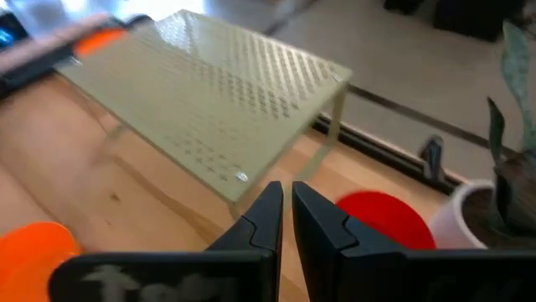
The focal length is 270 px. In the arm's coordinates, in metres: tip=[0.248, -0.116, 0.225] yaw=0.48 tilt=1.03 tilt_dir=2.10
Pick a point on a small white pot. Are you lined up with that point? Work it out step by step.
Small white pot: pixel (453, 235)
Where the gripper would land if lowered straight down: below the image
Error right in the image ≈ 0.176 m
Error up in the image ≈ 0.054 m
Image right, in the arm's axes = (cos(yaw), sin(yaw)) = (cos(0.48), sin(0.48)) = (0.887, 0.462)
Image up, in the arm's axes = (-sin(yaw), cos(yaw)) = (-0.462, 0.887)
Move = error right × image right + error up × image up = 0.176 × (0.887, 0.462) + 0.054 × (-0.462, 0.887) = (0.131, 0.129) m
Target = tip + move = (0.248, -0.116) + (0.131, 0.129) = (0.379, 0.013) m
Distance to move = √(0.131² + 0.129²) = 0.184 m
Lined up (within 0.02 m)? 0.184 ≥ 0.02, so no
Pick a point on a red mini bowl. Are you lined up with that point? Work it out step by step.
Red mini bowl: pixel (377, 209)
Where the gripper would land if lowered straight down: below the image
Error right in the image ≈ 0.109 m
Error up in the image ≈ 0.097 m
Image right, in the arm's axes = (cos(yaw), sin(yaw)) = (cos(0.48), sin(0.48)) = (0.887, 0.462)
Image up, in the arm's axes = (-sin(yaw), cos(yaw)) = (-0.462, 0.887)
Move = error right × image right + error up × image up = 0.109 × (0.887, 0.462) + 0.097 × (-0.462, 0.887) = (0.052, 0.136) m
Target = tip + move = (0.248, -0.116) + (0.052, 0.136) = (0.300, 0.020) m
Distance to move = √(0.052² + 0.136²) = 0.146 m
Lined up (within 0.02 m)? 0.146 ≥ 0.02, so no
